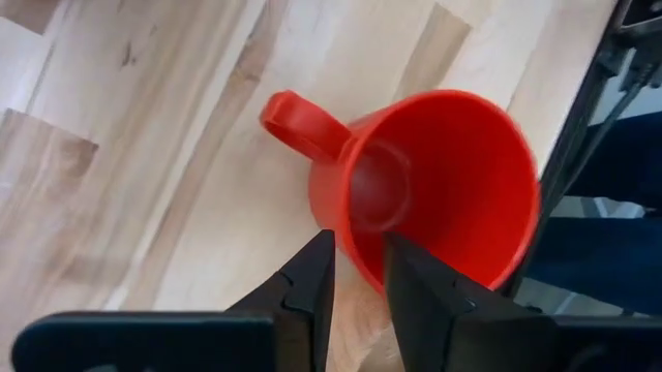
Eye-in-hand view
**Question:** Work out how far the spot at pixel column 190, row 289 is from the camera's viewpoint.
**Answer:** 19.0cm

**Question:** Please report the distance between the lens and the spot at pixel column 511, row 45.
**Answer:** 23.3cm

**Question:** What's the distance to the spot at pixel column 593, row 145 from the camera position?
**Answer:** 24.7cm

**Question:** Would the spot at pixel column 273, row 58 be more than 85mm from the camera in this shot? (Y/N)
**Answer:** Y

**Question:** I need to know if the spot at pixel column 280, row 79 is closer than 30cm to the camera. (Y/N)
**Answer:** Y

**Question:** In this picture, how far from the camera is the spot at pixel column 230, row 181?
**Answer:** 19.1cm

